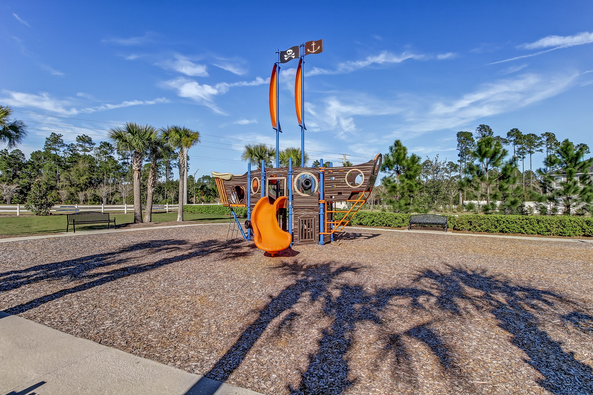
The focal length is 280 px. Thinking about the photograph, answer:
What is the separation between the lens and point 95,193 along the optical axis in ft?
146

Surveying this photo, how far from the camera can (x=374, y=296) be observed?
552cm

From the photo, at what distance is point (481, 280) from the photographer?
6605 mm

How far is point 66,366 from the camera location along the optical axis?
9.68 feet

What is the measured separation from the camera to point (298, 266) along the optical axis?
8.02 metres

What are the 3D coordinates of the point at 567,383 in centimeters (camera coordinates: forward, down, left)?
(286, 190, -278)

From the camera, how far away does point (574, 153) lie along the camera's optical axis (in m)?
15.4

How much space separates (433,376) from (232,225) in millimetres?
17447

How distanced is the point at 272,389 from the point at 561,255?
11.4m

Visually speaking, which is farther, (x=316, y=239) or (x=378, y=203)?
(x=378, y=203)

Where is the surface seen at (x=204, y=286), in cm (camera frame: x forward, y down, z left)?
(605, 193, 199)

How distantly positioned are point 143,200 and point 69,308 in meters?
48.4

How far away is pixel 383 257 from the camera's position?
9258mm

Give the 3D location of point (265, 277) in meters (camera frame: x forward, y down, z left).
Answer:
(6.84, 1.95, 0.75)

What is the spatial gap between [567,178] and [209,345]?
20818mm

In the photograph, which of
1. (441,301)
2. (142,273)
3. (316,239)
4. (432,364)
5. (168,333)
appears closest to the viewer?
(432,364)

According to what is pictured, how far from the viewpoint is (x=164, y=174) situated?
2908 inches

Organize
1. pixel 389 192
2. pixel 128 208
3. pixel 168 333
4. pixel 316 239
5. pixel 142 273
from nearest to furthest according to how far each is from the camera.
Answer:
pixel 168 333
pixel 142 273
pixel 316 239
pixel 389 192
pixel 128 208

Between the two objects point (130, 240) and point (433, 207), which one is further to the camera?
point (433, 207)

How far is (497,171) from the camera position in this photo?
1720cm

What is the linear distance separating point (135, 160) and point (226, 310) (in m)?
19.0

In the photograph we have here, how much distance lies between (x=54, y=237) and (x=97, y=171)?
5081 centimetres

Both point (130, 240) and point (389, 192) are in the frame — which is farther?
point (389, 192)
